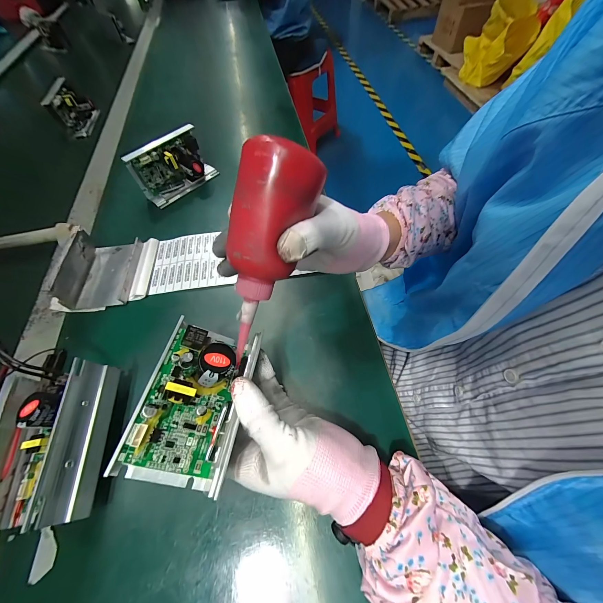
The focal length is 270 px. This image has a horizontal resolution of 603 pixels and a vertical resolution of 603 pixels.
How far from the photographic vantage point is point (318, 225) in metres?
0.204

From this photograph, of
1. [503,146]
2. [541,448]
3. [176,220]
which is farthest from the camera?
[176,220]

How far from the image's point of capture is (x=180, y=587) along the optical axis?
0.727 ft

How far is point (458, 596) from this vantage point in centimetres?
16.3

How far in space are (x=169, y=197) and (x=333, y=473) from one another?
0.496 m

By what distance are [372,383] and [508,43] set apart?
242.0 centimetres

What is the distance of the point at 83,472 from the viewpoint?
0.235m

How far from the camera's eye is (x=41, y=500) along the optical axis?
0.676 ft

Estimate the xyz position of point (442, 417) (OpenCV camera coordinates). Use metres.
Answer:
(0.159, 0.130, 0.298)

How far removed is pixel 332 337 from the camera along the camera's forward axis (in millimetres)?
325

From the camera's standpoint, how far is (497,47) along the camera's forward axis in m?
1.647

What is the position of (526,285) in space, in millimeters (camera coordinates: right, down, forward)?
(152, -11, 180)

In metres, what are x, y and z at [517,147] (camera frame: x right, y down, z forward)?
(0.166, -0.118, 0.204)

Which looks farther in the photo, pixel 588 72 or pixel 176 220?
pixel 176 220

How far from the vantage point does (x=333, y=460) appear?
7.61 inches

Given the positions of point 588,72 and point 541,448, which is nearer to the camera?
point 588,72

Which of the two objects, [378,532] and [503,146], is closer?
[378,532]

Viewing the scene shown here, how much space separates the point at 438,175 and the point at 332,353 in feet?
0.854

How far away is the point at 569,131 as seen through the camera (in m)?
0.171

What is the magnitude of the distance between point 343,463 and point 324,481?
0.018m

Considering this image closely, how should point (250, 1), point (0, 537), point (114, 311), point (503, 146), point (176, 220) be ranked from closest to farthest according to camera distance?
point (503, 146) → point (0, 537) → point (114, 311) → point (176, 220) → point (250, 1)

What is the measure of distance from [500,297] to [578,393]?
0.075 meters
